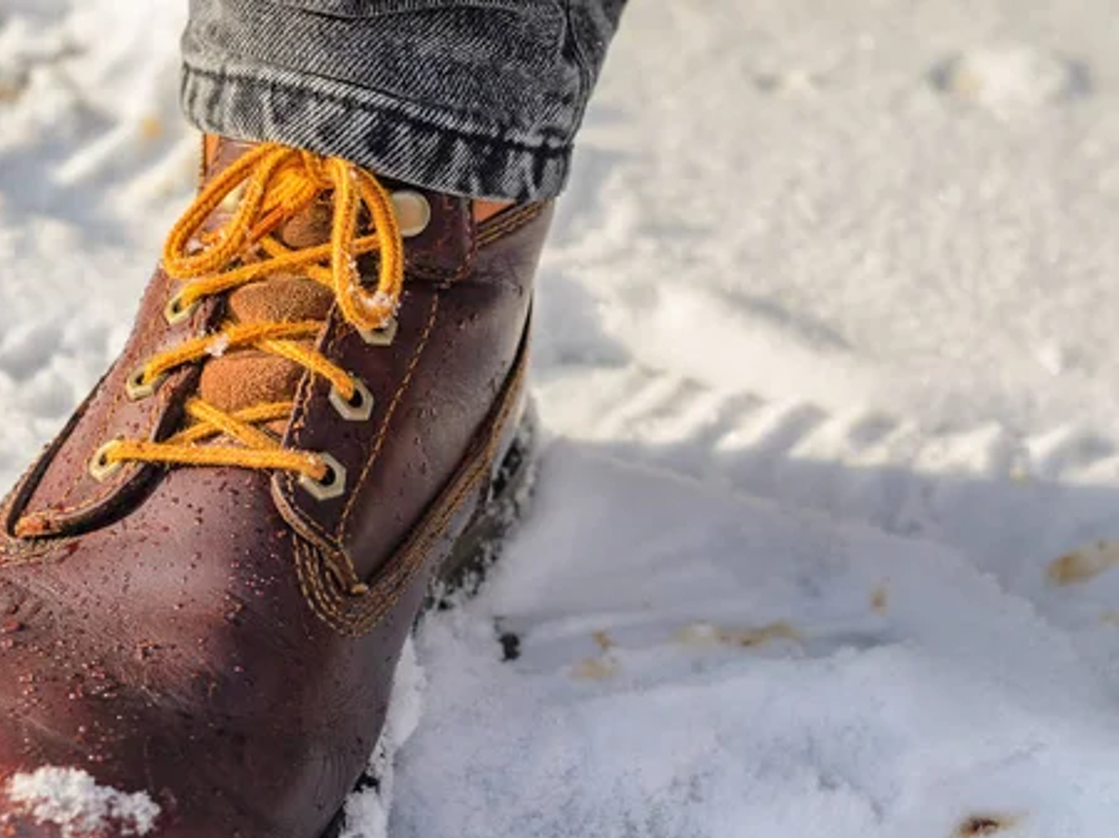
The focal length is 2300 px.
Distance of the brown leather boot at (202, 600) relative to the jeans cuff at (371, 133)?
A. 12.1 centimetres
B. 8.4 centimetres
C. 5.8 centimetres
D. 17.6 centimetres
A
